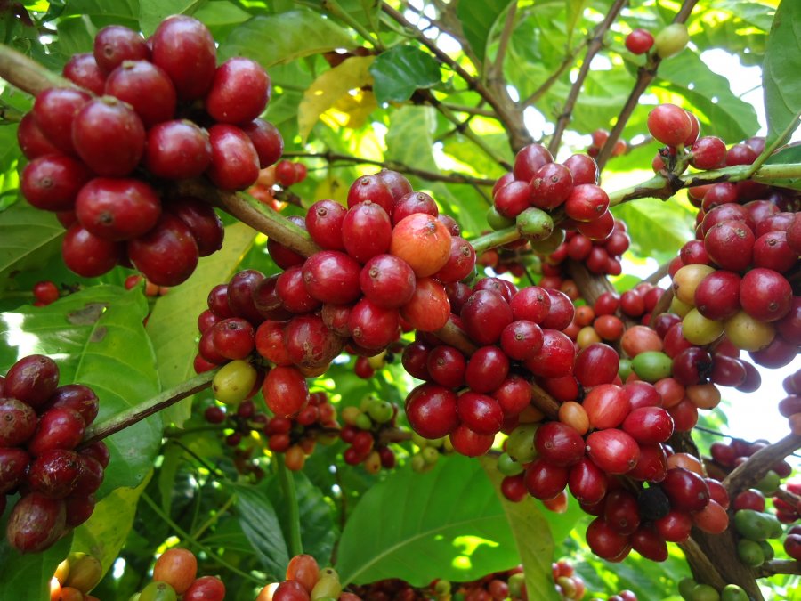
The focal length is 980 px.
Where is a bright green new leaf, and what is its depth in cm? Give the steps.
Location: (427, 528)
Edge pixels: (340, 544), (504, 512)
Apparent size = sqrt((504 - 340)**2 + (544 - 512)**2) = 167 px
True size ~ 5.4 cm
Distance = focal length * true size / apparent size = 980 * 5.4 / 167 = 31.7 cm
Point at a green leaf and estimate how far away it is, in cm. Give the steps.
Location: (186, 312)
Edge pixels: (165, 422), (232, 224)
Apparent size = sqrt((232 - 165)**2 + (422 - 224)**2) = 209 px
True size ~ 5.7 cm
Distance = focal length * true size / apparent size = 980 * 5.7 / 209 = 26.7 cm
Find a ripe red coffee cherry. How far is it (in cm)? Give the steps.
Location: (117, 207)
Edge pixels: (75, 206), (160, 209)
Apparent size = sqrt((160 - 75)**2 + (209 - 206)**2) = 85 px
True size ~ 1.4 cm
Distance = focal length * true size / apparent size = 980 * 1.4 / 85 = 16.1 cm
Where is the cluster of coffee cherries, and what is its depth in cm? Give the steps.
Location: (145, 147)
Edge pixels: (65, 262), (214, 45)
Apparent size = sqrt((214 - 65)**2 + (262 - 45)**2) = 263 px
True size ~ 4.4 cm
Distance = focal length * true size / apparent size = 980 * 4.4 / 263 = 16.4 cm
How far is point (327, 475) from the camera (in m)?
0.391
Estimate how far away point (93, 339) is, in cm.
23.9
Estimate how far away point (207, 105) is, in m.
0.174
